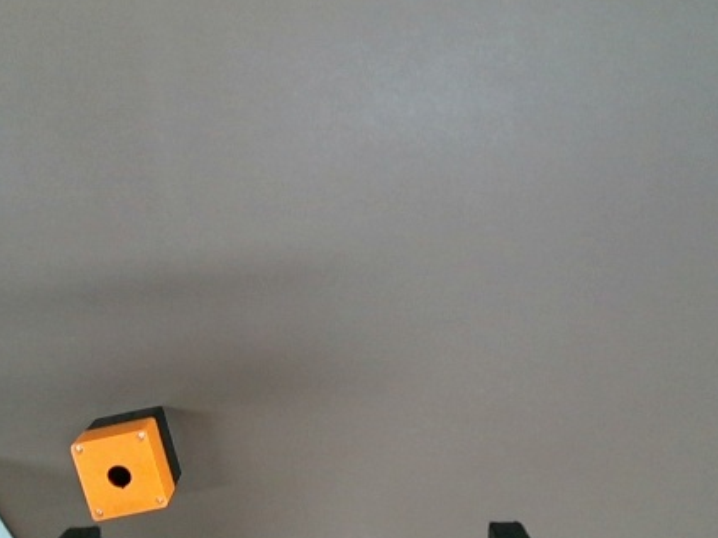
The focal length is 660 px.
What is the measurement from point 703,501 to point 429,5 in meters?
0.569

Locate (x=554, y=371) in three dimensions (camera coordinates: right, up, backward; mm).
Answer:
(193, -102, -650)

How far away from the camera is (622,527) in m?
0.682

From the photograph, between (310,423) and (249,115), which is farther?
(310,423)

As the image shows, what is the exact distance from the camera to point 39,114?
23.10 inches

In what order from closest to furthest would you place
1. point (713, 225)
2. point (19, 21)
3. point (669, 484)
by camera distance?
point (19, 21) < point (713, 225) < point (669, 484)

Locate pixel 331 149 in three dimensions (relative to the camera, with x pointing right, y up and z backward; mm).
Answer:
(-26, 109, -605)

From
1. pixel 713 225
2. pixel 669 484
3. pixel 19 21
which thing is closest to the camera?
pixel 19 21

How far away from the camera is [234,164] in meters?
0.603

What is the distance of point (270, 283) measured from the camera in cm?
62.2

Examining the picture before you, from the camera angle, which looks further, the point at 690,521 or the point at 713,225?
the point at 690,521

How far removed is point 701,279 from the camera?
0.642 meters

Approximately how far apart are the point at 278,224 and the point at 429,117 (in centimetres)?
16.9

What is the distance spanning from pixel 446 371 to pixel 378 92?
27.3 cm

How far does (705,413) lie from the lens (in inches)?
26.18

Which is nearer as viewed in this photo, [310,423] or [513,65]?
[513,65]

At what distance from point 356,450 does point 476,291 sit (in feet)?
0.654

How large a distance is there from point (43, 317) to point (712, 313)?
650 mm

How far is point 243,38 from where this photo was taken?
1.921ft

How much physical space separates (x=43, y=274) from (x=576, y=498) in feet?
1.893

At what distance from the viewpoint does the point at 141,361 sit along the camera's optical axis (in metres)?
0.628

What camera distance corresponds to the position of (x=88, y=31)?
0.578 m

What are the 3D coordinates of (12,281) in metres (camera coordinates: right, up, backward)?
(-0.329, -0.012, -0.609)
